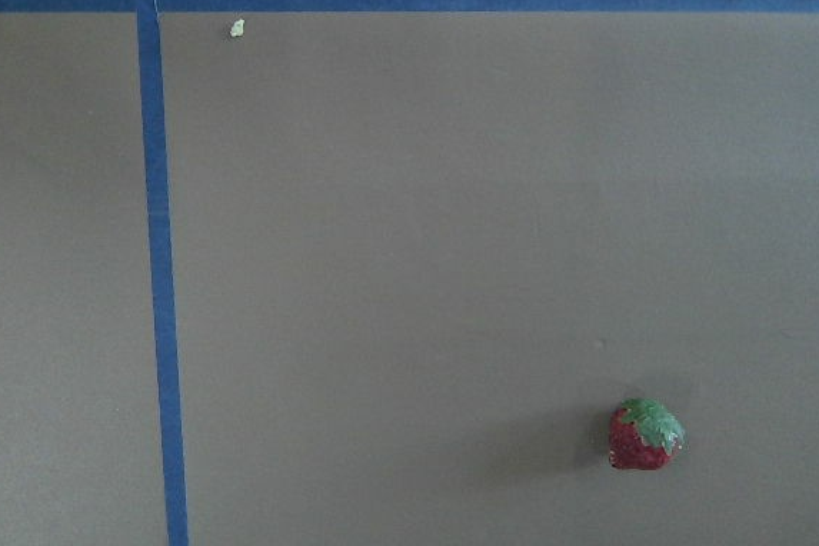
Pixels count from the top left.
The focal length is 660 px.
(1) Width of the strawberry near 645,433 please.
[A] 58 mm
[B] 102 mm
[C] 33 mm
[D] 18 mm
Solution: C
